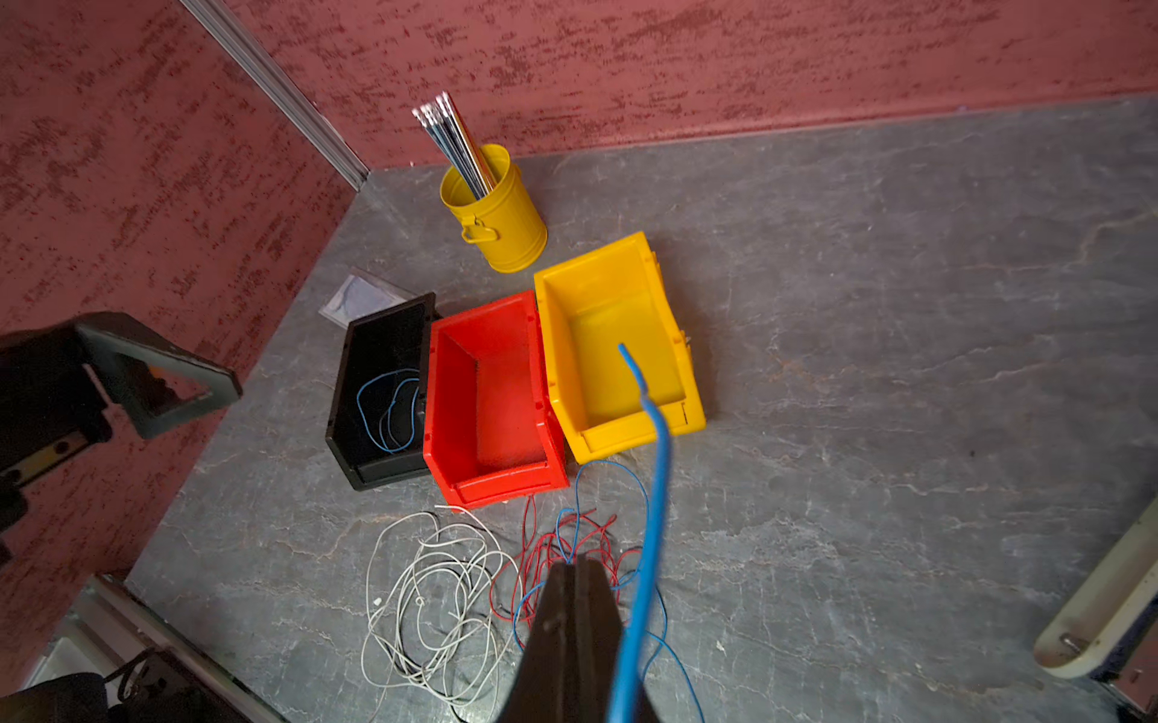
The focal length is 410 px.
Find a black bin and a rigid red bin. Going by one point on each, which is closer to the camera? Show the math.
Black bin: pixel (388, 337), depth ≈ 51.2 cm
Rigid red bin: pixel (492, 450), depth ≈ 43.7 cm
Depths: 43.7 < 51.2
Closer to the camera: rigid red bin
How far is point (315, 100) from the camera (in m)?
0.723
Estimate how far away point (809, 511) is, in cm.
32.3
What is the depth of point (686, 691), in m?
0.300
